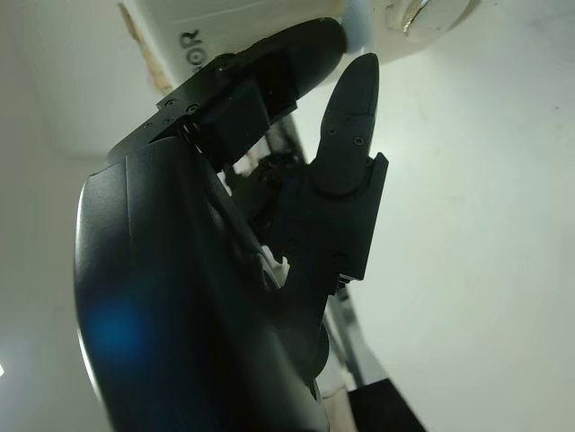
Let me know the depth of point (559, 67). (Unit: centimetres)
About 11 cm
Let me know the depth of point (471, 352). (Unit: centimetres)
About 23 cm
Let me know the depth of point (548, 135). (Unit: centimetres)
About 12 cm
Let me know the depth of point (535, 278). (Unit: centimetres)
About 15 cm
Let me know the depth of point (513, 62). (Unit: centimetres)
About 12 cm
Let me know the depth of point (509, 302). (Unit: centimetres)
About 18 cm
